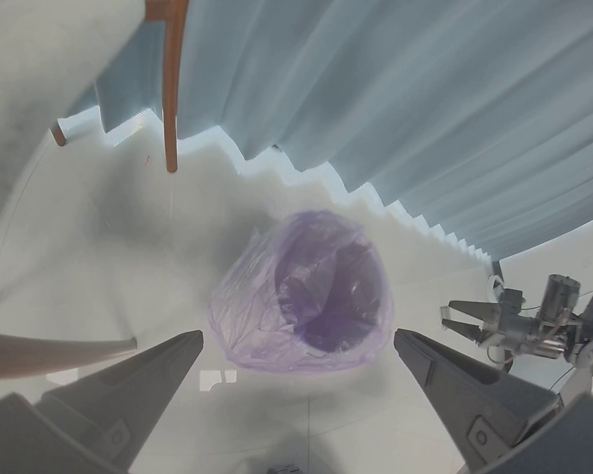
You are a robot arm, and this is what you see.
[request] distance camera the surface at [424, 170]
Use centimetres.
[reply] Approximately 63.4 centimetres.
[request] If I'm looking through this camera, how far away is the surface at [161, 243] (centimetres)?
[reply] Approximately 41.7 centimetres.
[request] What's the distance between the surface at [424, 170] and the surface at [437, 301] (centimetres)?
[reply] Approximately 61.3 centimetres.
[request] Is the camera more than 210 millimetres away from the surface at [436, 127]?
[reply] Yes.
